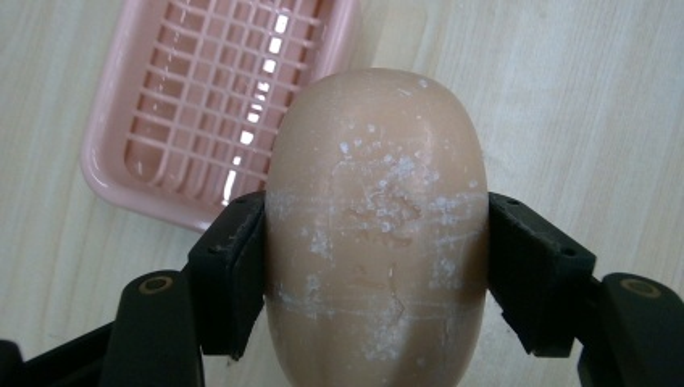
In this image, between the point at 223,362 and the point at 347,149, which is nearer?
the point at 347,149

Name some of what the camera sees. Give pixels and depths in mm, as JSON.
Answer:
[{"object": "dish", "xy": [200, 104], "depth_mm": 151}]

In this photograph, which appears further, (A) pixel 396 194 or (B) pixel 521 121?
(B) pixel 521 121

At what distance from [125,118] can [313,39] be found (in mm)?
85

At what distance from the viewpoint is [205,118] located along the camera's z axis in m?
0.152

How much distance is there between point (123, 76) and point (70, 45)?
5.7cm

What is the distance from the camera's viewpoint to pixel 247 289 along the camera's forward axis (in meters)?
0.075

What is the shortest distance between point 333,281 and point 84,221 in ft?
0.493

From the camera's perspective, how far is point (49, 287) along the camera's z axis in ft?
0.544

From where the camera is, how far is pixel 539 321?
0.070 m

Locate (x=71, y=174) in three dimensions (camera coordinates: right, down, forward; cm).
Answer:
(-12.8, -0.9, 16.5)

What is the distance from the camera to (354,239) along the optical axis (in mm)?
75

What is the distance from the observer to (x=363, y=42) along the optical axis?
0.162m

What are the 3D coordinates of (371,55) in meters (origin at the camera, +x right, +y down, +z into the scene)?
(0.014, -0.064, 0.162)

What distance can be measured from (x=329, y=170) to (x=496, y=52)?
128 millimetres

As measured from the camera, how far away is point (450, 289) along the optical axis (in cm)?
7.8

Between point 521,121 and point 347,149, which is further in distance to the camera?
point 521,121

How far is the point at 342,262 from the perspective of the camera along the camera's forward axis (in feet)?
0.245
